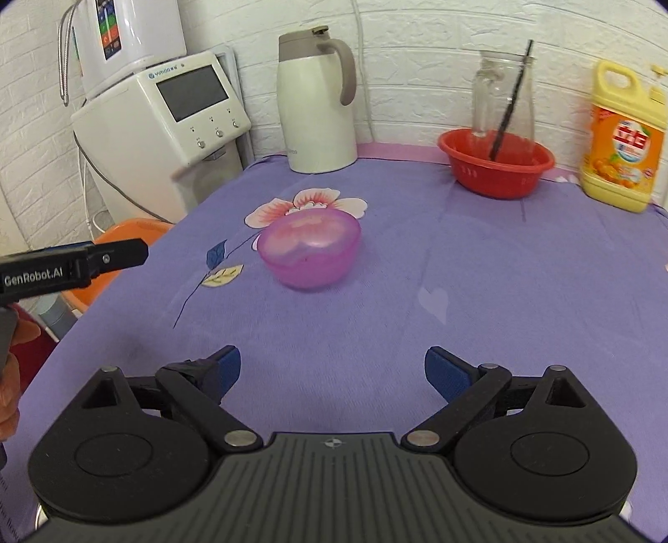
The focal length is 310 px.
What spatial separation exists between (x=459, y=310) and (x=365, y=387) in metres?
0.10

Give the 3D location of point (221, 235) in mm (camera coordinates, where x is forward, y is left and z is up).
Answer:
(394, 151, 48)

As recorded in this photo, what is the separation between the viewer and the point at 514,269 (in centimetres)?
27.5

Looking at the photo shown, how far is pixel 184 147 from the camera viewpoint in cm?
48.0

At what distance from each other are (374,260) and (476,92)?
263 millimetres

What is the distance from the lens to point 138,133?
47.0 cm

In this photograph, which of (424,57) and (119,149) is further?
(119,149)

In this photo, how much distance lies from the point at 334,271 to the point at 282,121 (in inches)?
13.58

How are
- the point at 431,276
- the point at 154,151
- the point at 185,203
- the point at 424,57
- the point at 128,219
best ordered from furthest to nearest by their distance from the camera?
1. the point at 128,219
2. the point at 185,203
3. the point at 154,151
4. the point at 424,57
5. the point at 431,276

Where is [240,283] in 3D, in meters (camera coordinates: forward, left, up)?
(0.313, 0.098, -0.012)

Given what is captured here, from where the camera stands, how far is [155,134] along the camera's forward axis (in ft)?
1.51

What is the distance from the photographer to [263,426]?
194mm

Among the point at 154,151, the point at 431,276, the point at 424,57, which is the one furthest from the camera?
the point at 154,151

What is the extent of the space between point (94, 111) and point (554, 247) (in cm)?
87.1

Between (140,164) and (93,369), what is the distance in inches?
18.18

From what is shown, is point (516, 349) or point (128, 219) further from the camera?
point (128, 219)

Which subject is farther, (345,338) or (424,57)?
(424,57)

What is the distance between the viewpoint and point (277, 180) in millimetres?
509

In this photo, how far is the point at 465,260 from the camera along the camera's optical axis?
0.29 metres

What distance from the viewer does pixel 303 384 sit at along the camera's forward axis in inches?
8.57

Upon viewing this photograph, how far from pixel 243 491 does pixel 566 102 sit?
61.7 centimetres

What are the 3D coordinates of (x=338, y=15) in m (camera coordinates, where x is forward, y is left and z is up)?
(0.422, -0.006, 0.464)

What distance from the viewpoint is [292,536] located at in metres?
0.03
